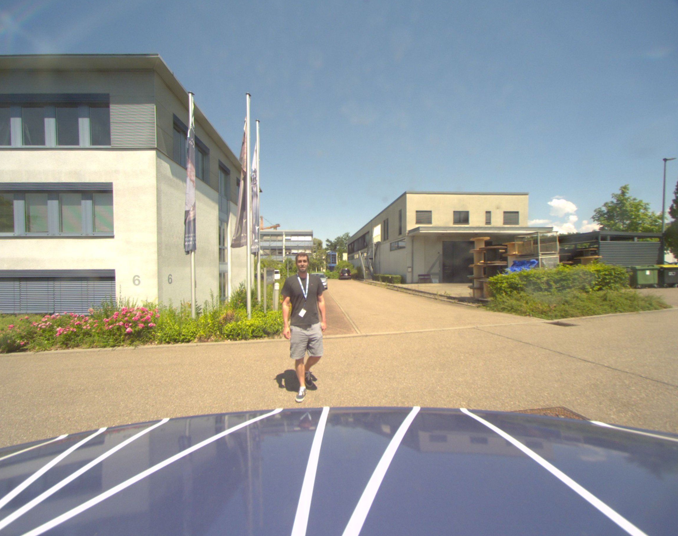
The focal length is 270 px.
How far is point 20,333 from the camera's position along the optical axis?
597 cm

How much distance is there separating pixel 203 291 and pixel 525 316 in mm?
13618

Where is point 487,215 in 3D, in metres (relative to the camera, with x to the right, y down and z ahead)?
(14.83, -5.25, 27.71)

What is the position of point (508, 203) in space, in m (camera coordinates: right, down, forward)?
(16.88, -6.45, 27.72)

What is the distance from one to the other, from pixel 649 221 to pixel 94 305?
3586 centimetres

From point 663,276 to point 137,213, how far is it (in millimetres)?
26654

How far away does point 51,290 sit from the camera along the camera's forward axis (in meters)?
9.47

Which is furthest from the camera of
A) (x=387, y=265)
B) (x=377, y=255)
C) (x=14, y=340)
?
(x=377, y=255)

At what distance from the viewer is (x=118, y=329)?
5942 millimetres

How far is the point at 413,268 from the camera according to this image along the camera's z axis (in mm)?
26920

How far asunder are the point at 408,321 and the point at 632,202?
28090 mm

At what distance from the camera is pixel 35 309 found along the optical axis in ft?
30.9

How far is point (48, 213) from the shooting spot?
948cm

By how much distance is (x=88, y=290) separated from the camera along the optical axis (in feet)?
31.2

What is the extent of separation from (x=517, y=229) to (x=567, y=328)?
20208 millimetres

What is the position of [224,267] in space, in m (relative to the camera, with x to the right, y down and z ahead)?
(-7.24, -0.04, 16.50)

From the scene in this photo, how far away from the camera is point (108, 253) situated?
31.1 ft

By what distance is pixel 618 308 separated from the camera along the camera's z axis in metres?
8.78

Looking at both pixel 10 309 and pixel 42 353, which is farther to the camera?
pixel 10 309

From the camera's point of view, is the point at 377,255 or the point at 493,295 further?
the point at 377,255

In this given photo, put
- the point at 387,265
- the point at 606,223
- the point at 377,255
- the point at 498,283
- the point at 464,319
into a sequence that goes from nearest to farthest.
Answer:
the point at 464,319 < the point at 498,283 < the point at 606,223 < the point at 387,265 < the point at 377,255

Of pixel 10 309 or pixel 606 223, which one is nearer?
pixel 10 309

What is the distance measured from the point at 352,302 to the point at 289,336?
10904 mm
